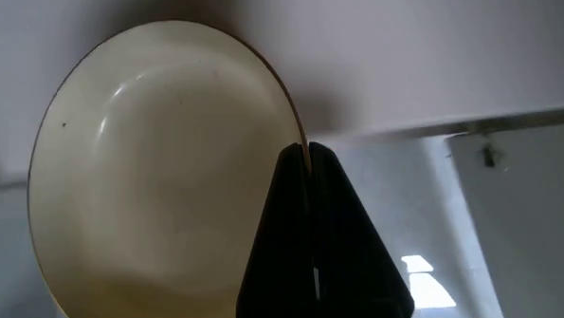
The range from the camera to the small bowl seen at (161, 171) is 6.9 inches.
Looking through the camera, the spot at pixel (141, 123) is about 6.9 inches away.
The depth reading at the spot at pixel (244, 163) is 6.5 inches.
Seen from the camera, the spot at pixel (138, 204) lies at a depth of 7.0 inches.
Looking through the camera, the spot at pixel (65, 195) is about 6.7 inches away.
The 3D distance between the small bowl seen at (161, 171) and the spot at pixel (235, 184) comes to 1.7 inches.
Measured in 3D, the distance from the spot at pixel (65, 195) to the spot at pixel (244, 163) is 4.0 inches.
